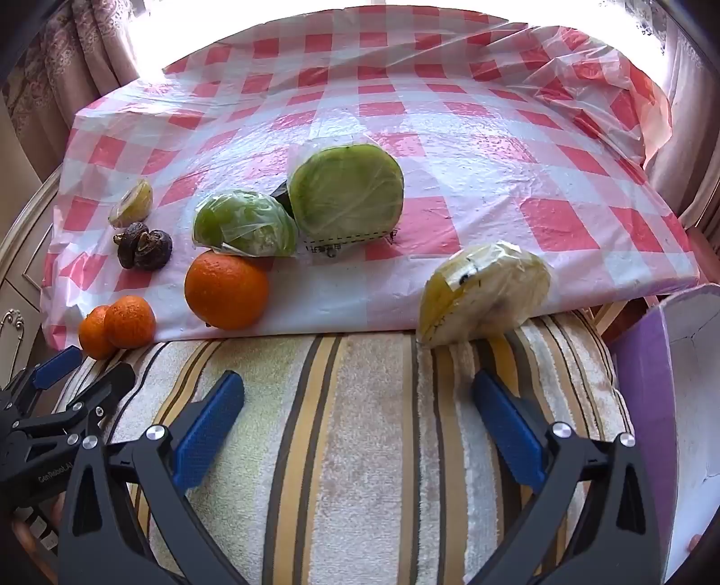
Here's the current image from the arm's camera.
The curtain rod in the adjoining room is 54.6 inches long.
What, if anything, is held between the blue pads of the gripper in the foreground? Nothing is being held.
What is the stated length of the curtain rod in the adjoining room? 54.6 inches
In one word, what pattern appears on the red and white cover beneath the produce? Checkered
depth of pixel (223, 311) relative to the striped towel at (360, 427), how much more 0.025 metres
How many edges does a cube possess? A cube possesses twelve edges.
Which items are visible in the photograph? The photograph shows orange citrus fruits, dark round fruits, several pieces of produce wrapped in clear plastic, a checkered cover, a striped fabric, curtains and black gripper arms with blue pads.
